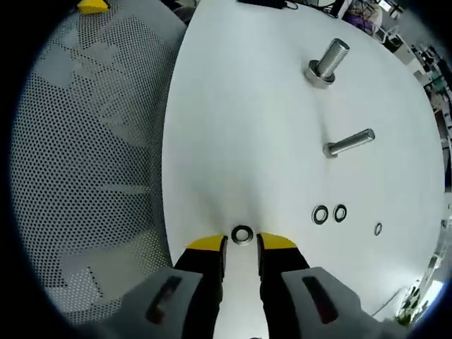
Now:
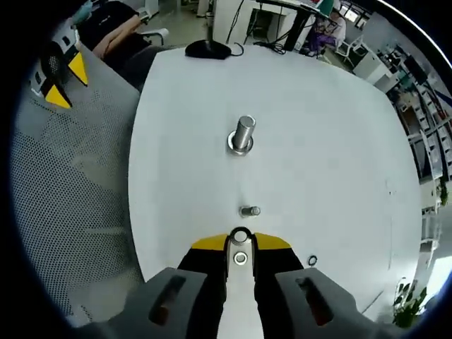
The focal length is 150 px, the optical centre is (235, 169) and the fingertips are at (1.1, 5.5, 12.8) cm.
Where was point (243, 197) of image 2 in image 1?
[328, 132]
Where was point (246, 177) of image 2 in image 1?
[330, 111]
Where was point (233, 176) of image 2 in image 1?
[315, 106]
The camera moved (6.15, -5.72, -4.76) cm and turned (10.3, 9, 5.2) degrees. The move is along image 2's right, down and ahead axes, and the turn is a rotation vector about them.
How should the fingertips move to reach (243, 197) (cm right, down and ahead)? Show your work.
In image 1: (328, 132)
Lens distortion: too large to triangulate
Estimated depth: about 19.9 cm
Right of the camera = (x - centre x) * depth / focal length = (243 - 235) * 19.9 / 150 = 1.1 cm
Down from the camera = (y - centre y) * depth / focal length = (197 - 169) * 19.9 / 150 = 3.7 cm
From the fingertips = (right, down, depth) - fingertips = (1.1, 3.7, 19.9) - (1.1, 5.5, 12.8) = (0.0, -1.8, 7.1) cm
If I closed now, would that point be between the fingertips? no
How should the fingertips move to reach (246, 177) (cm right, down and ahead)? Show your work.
In image 1: (330, 111)
Lens distortion: too large to triangulate
Estimated depth: about 20.7 cm
Right of the camera = (x - centre x) * depth / focal length = (246 - 235) * 20.7 / 150 = 1.5 cm
Down from the camera = (y - centre y) * depth / focal length = (177 - 169) * 20.7 / 150 = 1.1 cm
From the fingertips = (right, down, depth) - fingertips = (1.5, 1.1, 20.7) - (1.1, 5.5, 12.8) = (0.4, -4.4, 7.9) cm
If I closed now, would that point be between the fingertips? no
